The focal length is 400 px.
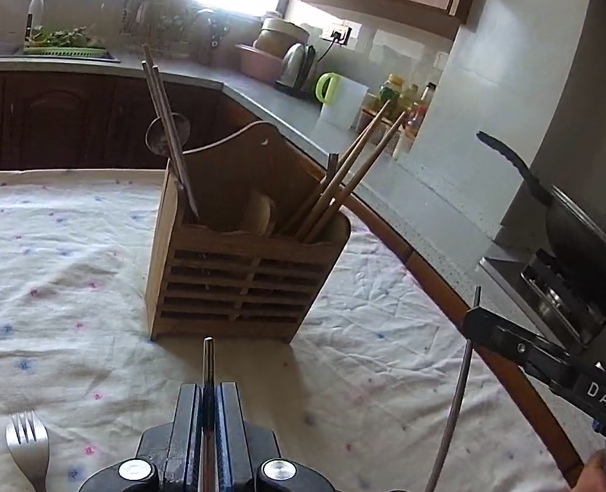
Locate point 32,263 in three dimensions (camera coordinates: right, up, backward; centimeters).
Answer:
(-26.0, -1.2, -32.2)

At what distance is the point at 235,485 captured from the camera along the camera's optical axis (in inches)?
2.62

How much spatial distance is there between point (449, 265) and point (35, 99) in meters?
1.186

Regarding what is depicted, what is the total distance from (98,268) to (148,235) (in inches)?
3.65

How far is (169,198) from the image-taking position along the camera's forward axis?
279 millimetres

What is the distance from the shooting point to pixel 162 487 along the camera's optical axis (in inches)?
2.54

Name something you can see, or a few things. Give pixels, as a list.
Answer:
- frying pan (575, 232)
- metal chopstick (207, 489)

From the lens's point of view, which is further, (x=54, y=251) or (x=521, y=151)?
(x=521, y=151)

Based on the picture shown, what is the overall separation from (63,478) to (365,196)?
684mm

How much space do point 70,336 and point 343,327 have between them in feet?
0.947

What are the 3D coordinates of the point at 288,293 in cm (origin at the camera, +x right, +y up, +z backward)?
(-1.2, -4.1, -34.9)

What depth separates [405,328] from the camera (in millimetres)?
495

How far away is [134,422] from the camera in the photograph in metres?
0.242

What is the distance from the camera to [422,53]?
128.2 centimetres

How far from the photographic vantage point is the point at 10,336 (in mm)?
246

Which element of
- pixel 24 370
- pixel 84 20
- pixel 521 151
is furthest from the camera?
pixel 84 20

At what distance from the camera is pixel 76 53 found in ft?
3.409

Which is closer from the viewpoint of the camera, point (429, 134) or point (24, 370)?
point (24, 370)
